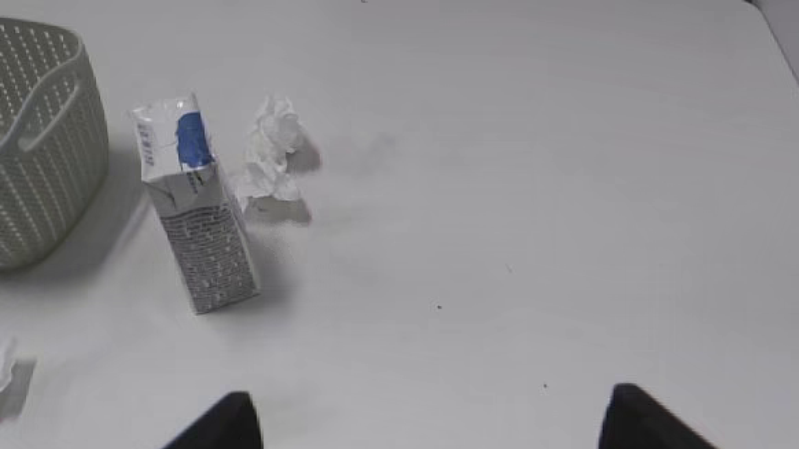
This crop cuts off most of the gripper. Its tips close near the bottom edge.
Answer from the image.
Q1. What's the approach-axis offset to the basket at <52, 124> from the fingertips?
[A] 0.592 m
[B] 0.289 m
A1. [B]

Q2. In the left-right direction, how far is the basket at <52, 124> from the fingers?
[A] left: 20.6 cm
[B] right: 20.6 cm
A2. [A]

